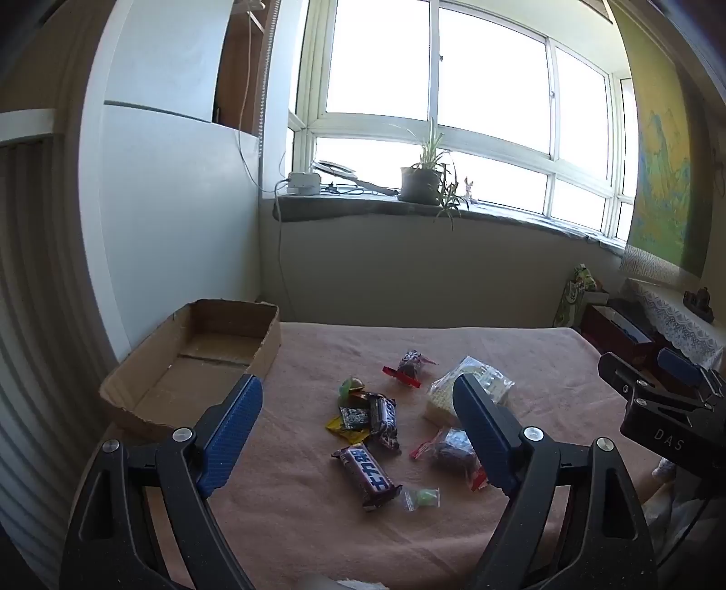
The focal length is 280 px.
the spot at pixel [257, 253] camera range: 33 in
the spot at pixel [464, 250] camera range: 33 in
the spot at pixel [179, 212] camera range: 16 in
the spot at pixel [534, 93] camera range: 46 in
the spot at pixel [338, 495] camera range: 8 in
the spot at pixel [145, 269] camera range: 13 in
